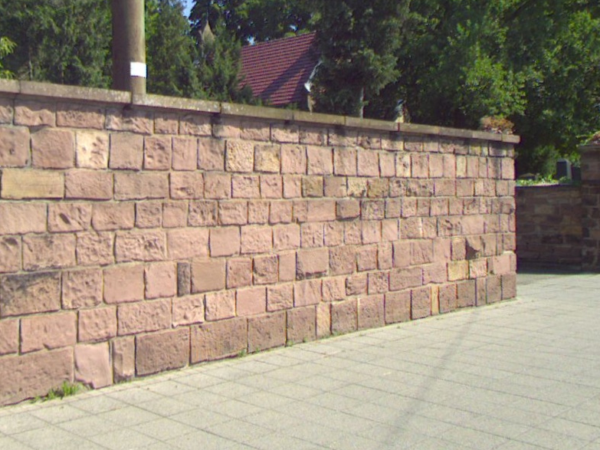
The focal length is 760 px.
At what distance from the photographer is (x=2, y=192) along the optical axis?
437cm

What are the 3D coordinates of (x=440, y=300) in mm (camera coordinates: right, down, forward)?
(1441, 755, 8675)

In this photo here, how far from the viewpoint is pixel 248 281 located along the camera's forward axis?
6175mm

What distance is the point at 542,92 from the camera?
31.1 metres

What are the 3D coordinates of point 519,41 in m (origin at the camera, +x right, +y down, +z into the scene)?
(8.25, -6.90, 31.60)

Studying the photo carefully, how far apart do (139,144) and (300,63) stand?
45.6 m

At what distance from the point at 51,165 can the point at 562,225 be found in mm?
11888

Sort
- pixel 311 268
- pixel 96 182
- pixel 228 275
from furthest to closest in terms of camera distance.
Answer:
1. pixel 311 268
2. pixel 228 275
3. pixel 96 182

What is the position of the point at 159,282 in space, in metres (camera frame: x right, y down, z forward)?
(-1.01, 0.40, 5.41)

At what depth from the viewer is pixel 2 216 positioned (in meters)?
4.38

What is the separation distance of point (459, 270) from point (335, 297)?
7.60ft

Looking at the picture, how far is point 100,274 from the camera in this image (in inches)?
196

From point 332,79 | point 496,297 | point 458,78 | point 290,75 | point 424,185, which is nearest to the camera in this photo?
point 424,185

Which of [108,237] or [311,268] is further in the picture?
[311,268]

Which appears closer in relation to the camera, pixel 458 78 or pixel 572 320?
pixel 572 320

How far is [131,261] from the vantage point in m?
5.21

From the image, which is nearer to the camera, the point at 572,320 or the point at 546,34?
the point at 572,320

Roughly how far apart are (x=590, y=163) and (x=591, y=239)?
1236 millimetres

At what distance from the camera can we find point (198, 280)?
5.73 m

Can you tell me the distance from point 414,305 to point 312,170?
2.13 m

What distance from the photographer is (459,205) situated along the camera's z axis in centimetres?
901

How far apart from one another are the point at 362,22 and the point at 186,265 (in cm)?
1367

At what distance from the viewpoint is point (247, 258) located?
620cm
